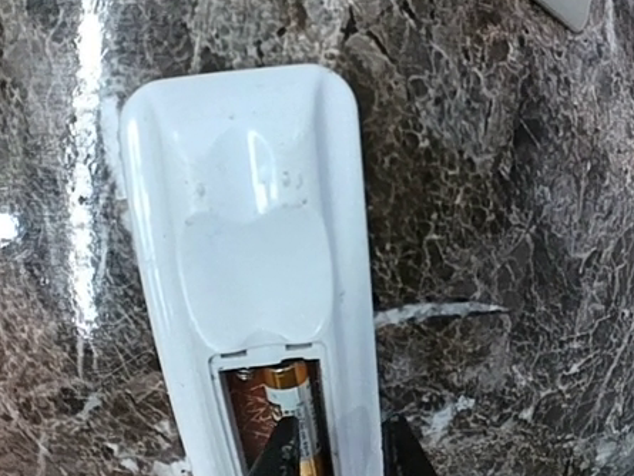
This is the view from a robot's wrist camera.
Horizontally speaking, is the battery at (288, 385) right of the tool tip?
no
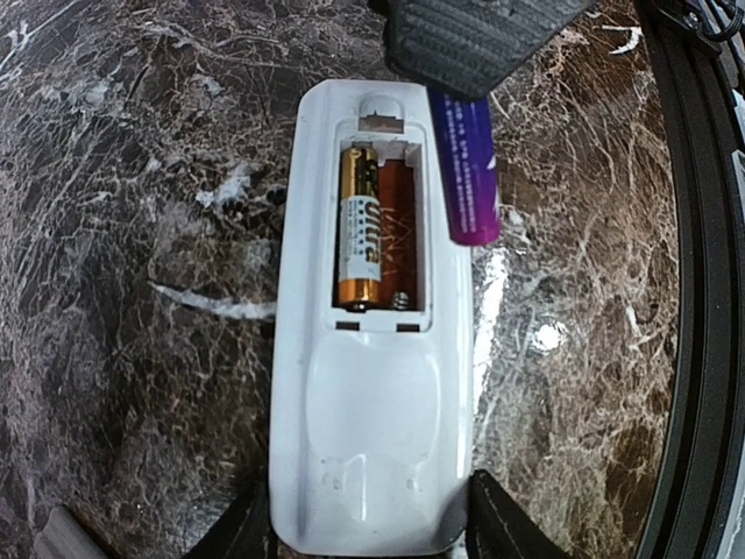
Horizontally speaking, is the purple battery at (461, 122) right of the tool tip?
yes
